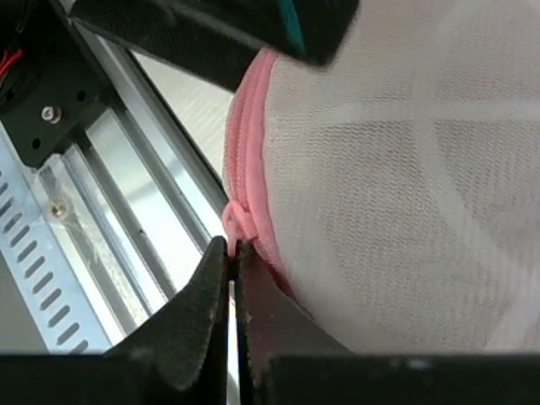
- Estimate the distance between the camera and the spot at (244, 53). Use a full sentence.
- Looking through the camera, the spot at (244, 53) is about 6.3 inches away.
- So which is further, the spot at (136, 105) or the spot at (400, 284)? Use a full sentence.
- In terms of distance to the camera, between the spot at (136, 105) and the spot at (400, 284) the larger belongs to the spot at (136, 105).
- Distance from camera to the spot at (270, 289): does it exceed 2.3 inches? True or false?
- True.
